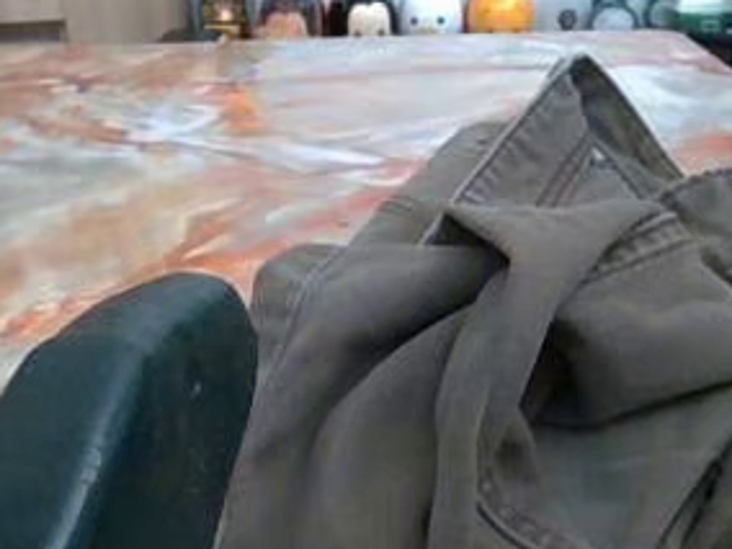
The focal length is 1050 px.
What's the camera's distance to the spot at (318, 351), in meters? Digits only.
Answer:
0.232
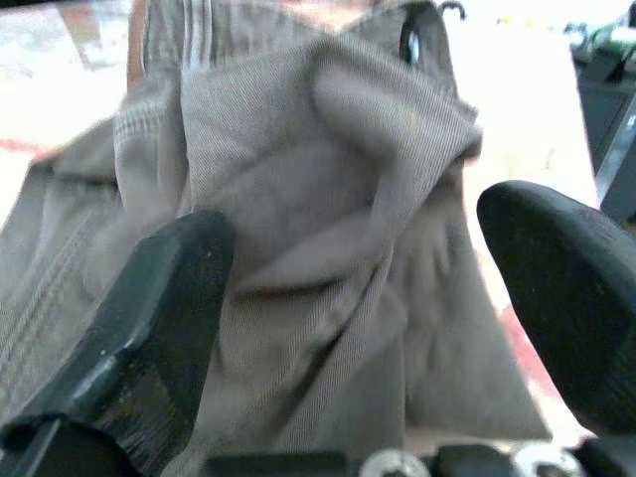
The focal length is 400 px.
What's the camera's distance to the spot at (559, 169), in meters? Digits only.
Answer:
0.261
